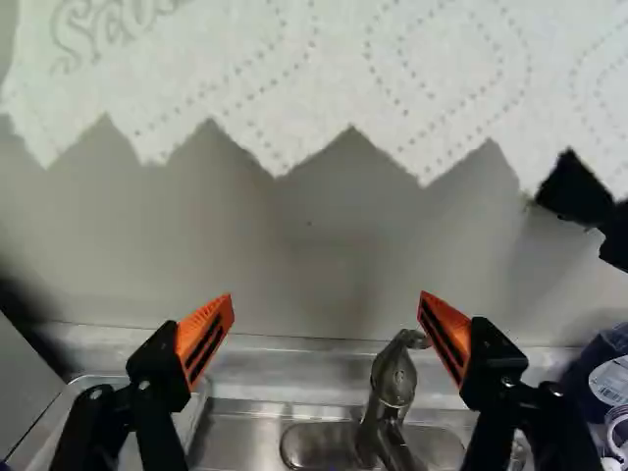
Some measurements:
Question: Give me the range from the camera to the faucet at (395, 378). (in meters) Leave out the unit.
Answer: 0.235

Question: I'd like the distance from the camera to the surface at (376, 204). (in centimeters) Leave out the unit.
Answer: 26.4

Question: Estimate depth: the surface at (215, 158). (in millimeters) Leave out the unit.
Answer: 242

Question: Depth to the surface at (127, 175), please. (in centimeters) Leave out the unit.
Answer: 25.4

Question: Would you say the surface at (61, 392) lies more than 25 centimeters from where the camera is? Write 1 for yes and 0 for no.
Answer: 1

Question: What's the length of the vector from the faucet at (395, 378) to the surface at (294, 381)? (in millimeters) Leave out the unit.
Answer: 219

